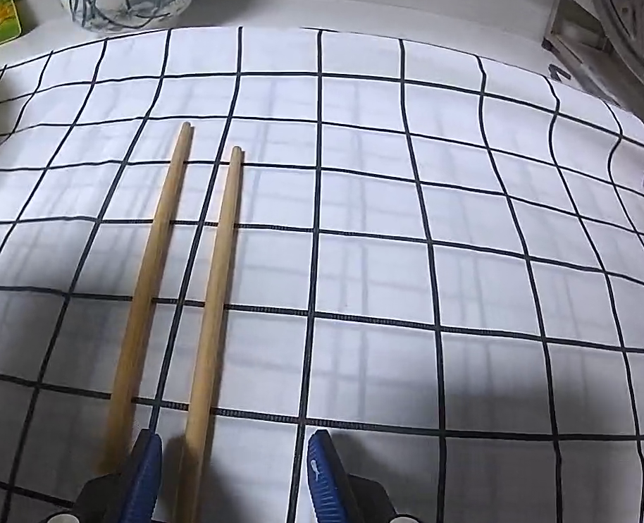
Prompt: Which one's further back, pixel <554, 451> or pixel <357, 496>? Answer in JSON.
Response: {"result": "pixel <554, 451>"}

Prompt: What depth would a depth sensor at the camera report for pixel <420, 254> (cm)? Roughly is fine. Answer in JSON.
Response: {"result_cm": 17}

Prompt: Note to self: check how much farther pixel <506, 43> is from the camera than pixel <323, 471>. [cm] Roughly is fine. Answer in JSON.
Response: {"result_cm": 26}

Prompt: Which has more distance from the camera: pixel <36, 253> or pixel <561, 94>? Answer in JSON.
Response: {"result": "pixel <561, 94>"}

